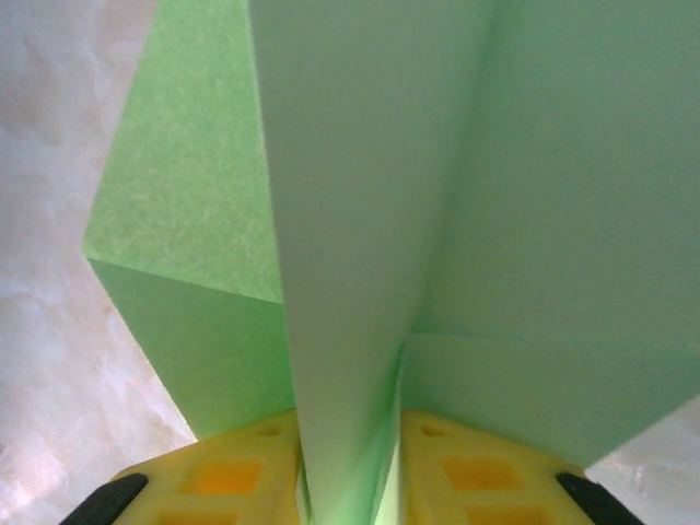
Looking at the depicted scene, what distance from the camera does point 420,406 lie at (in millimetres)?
89

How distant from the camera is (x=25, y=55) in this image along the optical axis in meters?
0.126

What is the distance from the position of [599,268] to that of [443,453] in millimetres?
45

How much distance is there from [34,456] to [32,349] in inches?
1.97

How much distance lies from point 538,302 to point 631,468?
0.040m

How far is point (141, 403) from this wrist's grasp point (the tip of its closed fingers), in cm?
8.4

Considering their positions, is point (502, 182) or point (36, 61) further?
point (36, 61)

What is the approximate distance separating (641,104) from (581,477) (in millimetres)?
62

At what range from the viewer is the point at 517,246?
8.2cm

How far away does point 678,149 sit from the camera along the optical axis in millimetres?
73

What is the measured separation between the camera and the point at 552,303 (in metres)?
0.083

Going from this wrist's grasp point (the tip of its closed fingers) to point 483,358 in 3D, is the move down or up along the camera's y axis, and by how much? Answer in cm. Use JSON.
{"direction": "up", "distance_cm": 1.7}

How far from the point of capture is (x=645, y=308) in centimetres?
8.0

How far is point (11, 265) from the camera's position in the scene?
15.1cm

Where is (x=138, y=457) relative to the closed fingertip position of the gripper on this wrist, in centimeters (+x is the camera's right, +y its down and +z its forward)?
(-7.4, 3.1, 5.4)

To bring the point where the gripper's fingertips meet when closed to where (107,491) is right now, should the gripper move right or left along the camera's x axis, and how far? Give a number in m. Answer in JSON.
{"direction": "left", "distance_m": 0.035}

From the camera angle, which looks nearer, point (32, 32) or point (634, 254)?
point (634, 254)

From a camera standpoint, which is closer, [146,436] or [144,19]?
[144,19]

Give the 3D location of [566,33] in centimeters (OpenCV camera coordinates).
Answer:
(3.7, -4.0, 7.3)

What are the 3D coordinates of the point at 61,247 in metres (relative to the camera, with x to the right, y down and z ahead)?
(-0.094, -0.006, 0.139)

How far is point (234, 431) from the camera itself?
3.09 inches

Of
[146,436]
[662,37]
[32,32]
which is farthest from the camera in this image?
[146,436]

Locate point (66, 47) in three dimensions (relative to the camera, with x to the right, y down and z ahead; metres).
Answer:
(-0.080, -0.062, 0.119)

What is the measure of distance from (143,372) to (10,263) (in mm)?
67

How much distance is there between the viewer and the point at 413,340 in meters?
0.087

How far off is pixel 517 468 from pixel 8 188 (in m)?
0.170

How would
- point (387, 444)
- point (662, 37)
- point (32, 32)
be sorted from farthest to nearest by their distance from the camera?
point (32, 32) → point (387, 444) → point (662, 37)
